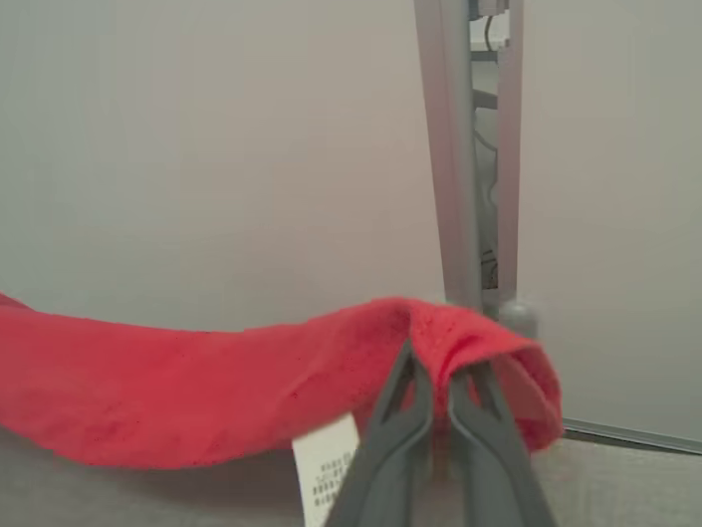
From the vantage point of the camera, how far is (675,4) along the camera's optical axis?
0.912 ft

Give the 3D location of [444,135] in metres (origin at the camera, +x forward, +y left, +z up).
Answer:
(0.386, -0.073, 0.099)

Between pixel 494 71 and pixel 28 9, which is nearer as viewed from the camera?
pixel 494 71

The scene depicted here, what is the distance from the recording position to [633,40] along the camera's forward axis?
0.298m

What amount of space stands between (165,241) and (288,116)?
0.242 metres

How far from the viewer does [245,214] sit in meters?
0.519

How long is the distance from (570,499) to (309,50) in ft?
1.177

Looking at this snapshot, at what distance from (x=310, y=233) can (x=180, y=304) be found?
0.243 m

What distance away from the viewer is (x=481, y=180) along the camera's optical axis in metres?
0.391

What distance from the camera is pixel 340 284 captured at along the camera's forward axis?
0.516m

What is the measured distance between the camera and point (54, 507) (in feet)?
0.663

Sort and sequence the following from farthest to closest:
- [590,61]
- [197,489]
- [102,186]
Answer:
1. [102,186]
2. [590,61]
3. [197,489]

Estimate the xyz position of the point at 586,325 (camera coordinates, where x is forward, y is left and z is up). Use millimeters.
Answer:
(418, -214, -55)

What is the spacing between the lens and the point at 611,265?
37.9 cm

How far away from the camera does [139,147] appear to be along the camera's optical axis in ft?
1.755

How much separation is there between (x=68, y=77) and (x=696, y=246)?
1.902ft

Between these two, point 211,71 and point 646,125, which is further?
point 211,71

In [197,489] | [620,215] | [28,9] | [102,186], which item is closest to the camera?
[197,489]

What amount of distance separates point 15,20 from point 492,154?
1.503 feet

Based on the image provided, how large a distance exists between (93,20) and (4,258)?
44.7 cm

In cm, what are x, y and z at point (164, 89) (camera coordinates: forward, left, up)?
(48.1, 16.2, 15.3)

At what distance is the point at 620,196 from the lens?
348mm

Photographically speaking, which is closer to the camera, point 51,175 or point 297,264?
point 297,264
